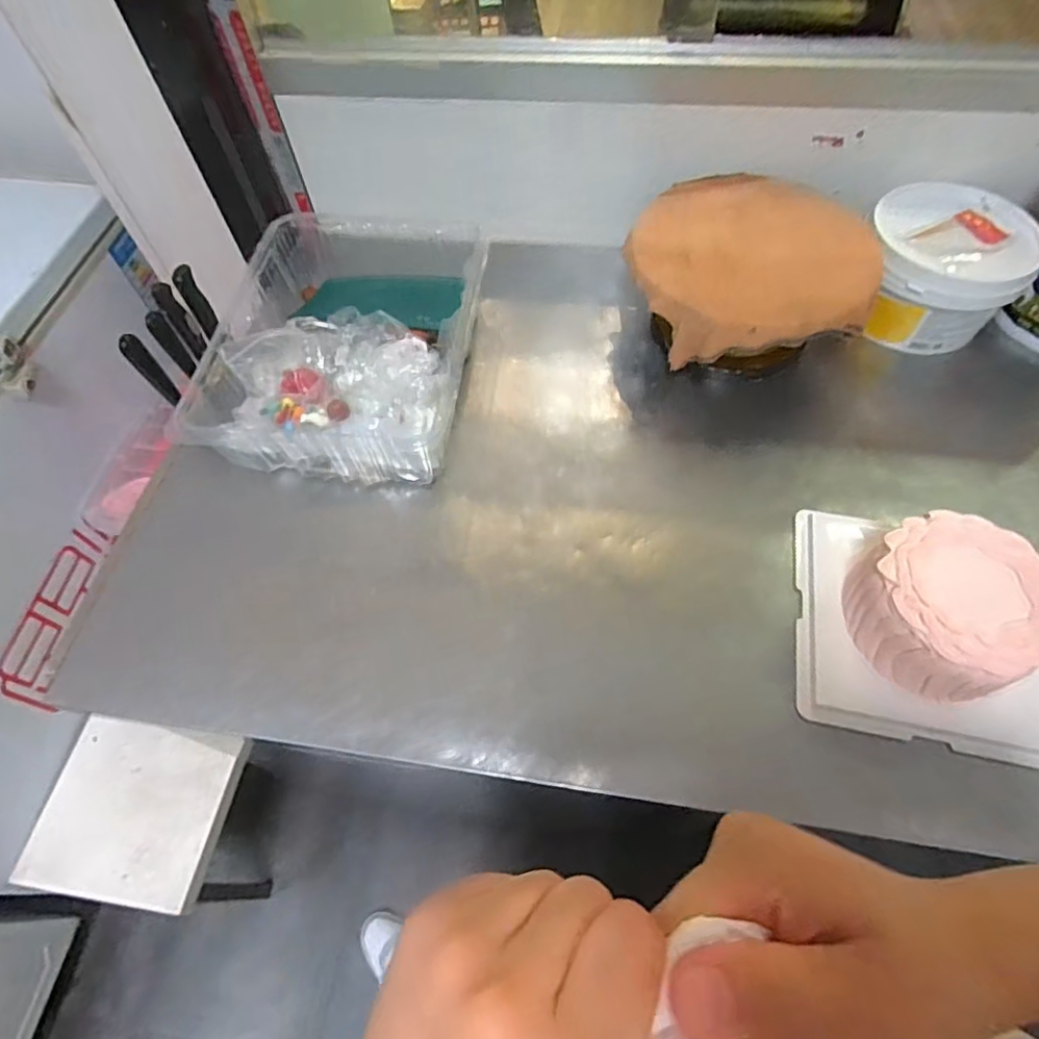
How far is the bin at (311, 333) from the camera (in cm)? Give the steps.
Endpoints: (194, 375), (453, 423)
True size ~ 34.4 cm
Apparent size = sqrt((453 - 194)**2 + (423 - 375)**2) = 263 px
Focal length ~ 590 px
Distance from the camera = focal length * true size / apparent size = 590 * 34.4 / 263 = 77.2 cm
